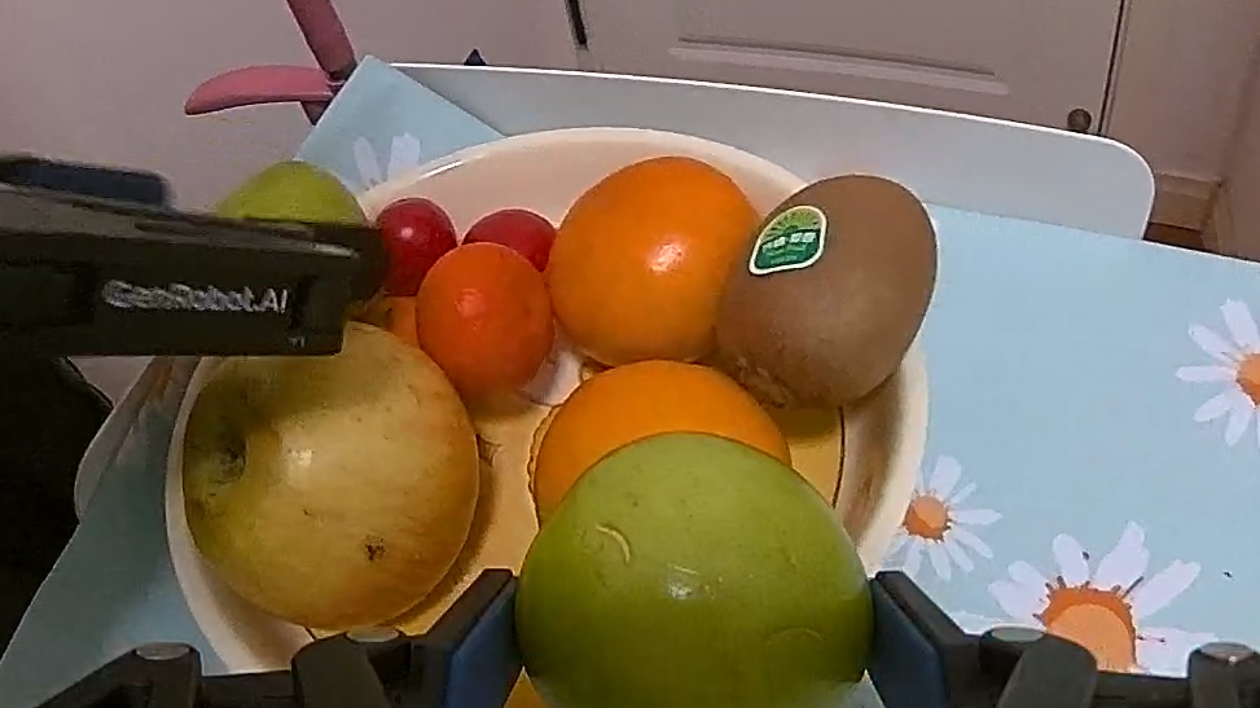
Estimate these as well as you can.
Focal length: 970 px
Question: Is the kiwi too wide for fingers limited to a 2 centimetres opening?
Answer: Yep.

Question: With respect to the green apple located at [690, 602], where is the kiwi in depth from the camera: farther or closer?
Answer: Farther.

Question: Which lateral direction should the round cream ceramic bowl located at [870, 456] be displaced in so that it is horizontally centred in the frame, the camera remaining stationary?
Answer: Left.

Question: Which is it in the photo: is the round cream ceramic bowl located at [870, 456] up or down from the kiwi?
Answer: Down.

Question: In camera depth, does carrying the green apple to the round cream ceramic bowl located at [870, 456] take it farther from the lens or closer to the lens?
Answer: Farther.

